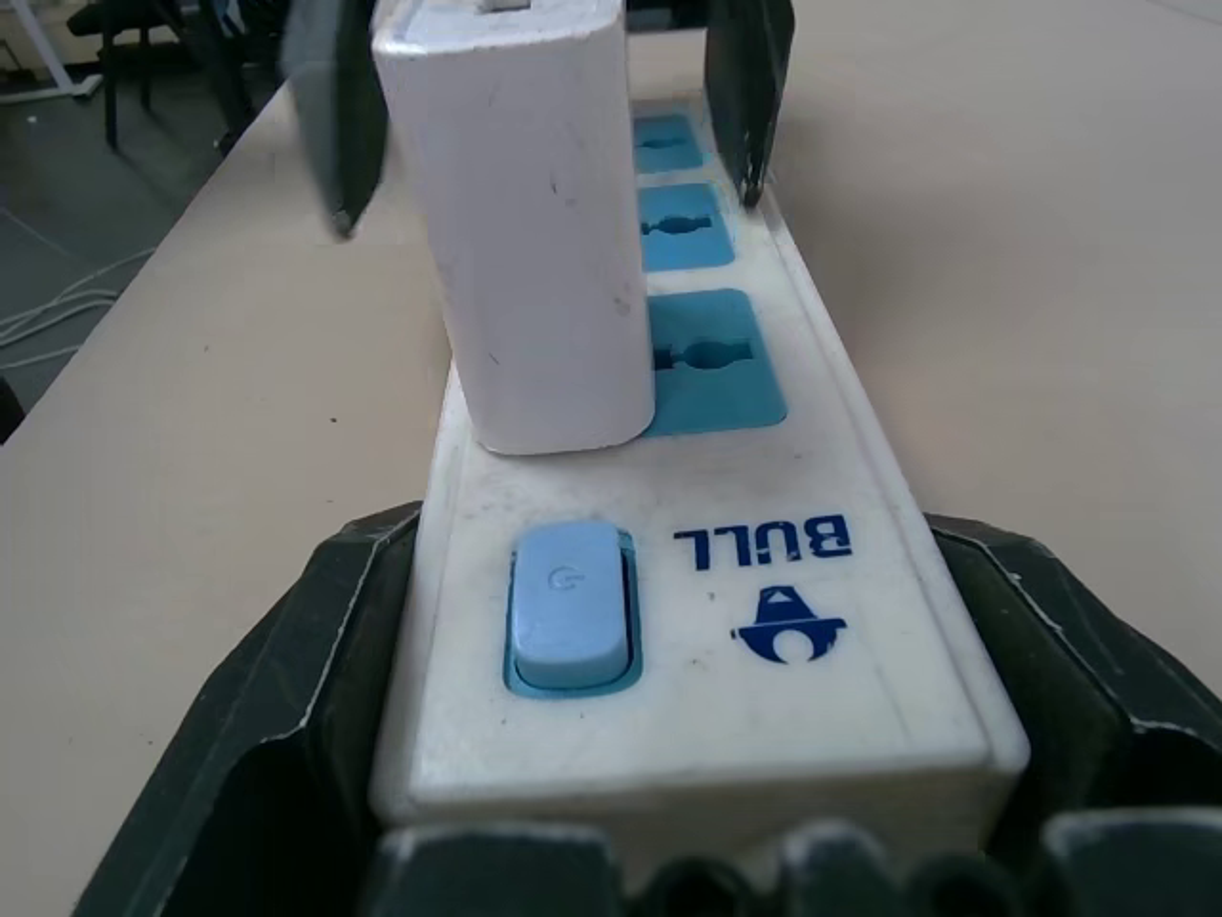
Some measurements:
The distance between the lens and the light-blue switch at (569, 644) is 6.9 centimeters.
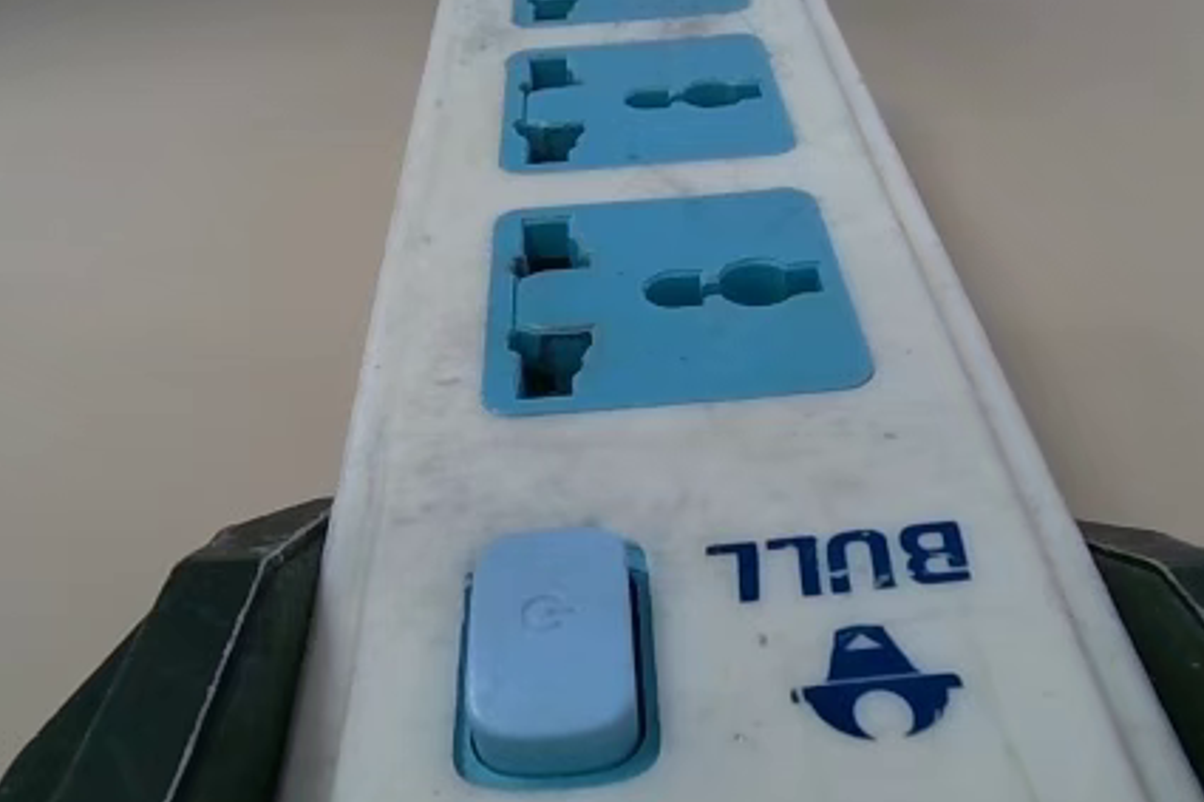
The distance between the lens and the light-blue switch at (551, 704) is 6.6 centimeters.
